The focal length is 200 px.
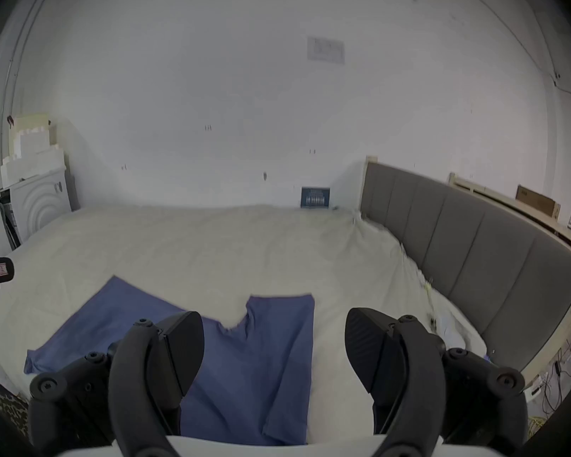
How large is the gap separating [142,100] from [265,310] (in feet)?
4.533

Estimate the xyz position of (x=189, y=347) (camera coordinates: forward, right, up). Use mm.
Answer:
(85, -49, -62)

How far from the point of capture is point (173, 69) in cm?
82.9

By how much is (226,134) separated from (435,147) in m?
1.453

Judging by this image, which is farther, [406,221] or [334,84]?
[334,84]

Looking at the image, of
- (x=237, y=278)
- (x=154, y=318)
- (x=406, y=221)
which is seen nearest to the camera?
(x=154, y=318)

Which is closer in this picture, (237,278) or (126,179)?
(237,278)

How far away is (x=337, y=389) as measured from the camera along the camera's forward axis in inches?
11.25

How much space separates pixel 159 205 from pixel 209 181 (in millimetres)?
391

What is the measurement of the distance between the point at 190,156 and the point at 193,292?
899mm

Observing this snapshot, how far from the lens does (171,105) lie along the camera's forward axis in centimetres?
92.6

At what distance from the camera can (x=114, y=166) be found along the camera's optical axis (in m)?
1.023

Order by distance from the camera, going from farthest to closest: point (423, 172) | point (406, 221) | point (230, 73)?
1. point (423, 172)
2. point (230, 73)
3. point (406, 221)

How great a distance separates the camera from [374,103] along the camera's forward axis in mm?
1011

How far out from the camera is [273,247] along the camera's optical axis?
729mm

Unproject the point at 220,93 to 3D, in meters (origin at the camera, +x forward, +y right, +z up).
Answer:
(0.937, -0.367, 0.766)

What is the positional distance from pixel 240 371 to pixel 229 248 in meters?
0.455

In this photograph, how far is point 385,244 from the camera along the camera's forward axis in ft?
2.360

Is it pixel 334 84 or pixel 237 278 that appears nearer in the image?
pixel 237 278

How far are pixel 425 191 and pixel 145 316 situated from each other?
91.7 cm

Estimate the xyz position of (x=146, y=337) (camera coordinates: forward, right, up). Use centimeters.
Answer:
(6.0, -5.5, -4.5)

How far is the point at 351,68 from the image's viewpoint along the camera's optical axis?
2.997ft

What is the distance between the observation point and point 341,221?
3.178 feet
